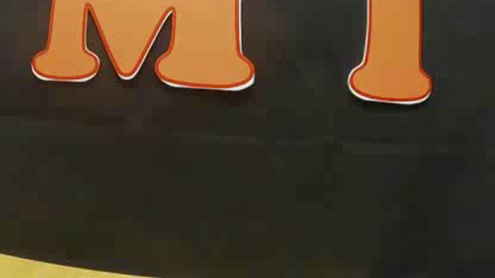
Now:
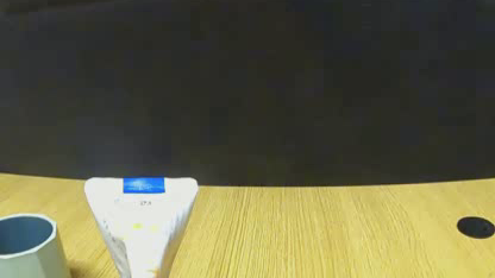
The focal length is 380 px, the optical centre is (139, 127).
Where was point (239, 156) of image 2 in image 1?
[140, 252]
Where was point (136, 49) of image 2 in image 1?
[69, 161]
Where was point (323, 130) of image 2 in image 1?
[207, 238]
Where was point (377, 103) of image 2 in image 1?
[253, 221]
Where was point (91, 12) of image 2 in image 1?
[39, 125]
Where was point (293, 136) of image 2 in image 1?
[183, 241]
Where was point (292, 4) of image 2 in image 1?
[195, 143]
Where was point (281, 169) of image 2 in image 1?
[172, 265]
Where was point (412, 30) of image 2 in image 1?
[288, 168]
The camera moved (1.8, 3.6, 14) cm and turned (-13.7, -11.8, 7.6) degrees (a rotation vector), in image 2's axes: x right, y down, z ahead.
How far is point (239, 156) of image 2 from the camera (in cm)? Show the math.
In image 1: (140, 252)
Lens distortion: too large to triangulate
Depth ~ 50.7 cm
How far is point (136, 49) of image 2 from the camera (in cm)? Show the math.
In image 1: (69, 161)
Lens distortion: too large to triangulate
Depth ~ 48.9 cm
